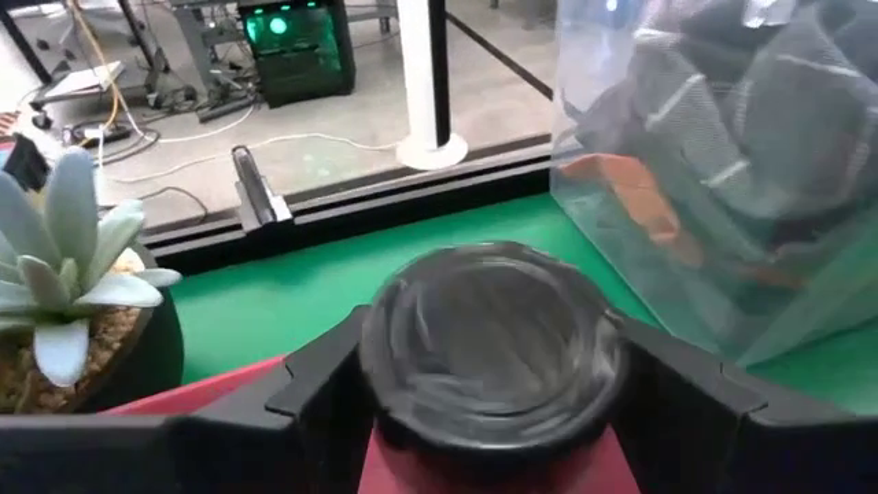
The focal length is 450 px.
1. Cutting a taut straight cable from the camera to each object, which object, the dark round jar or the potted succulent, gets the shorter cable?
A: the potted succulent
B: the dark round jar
B
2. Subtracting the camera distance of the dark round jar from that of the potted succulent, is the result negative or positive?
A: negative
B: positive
B
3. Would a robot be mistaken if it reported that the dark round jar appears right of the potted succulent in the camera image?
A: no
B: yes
A
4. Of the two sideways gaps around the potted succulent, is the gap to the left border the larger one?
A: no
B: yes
A
